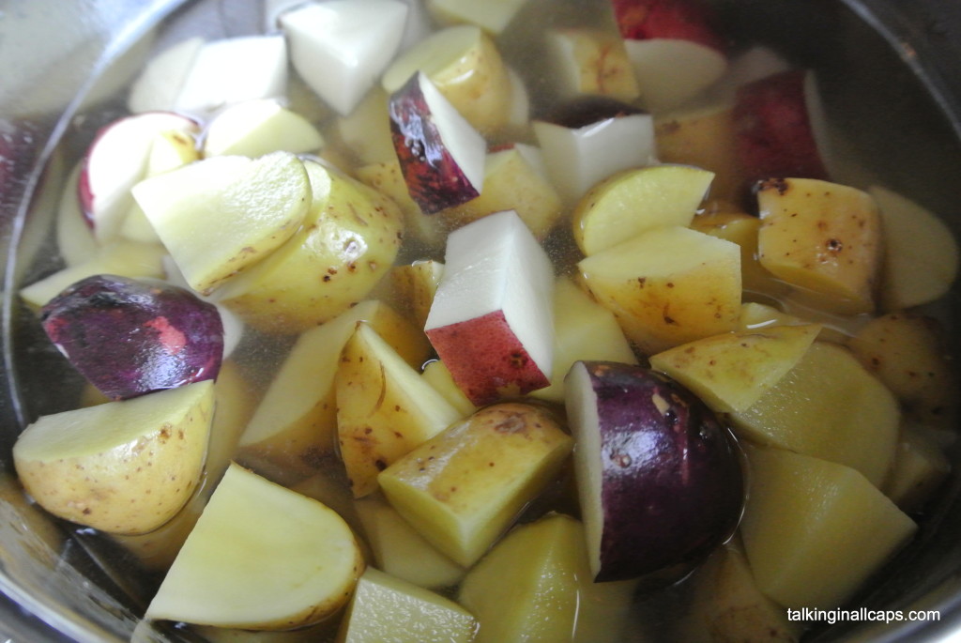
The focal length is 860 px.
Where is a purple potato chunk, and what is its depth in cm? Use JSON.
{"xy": [649, 469], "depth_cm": 17.2}
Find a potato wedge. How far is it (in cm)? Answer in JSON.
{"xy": [259, 560], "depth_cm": 18.3}
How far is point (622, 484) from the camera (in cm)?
17.1
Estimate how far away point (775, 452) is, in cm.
18.8
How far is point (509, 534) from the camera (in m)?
0.190
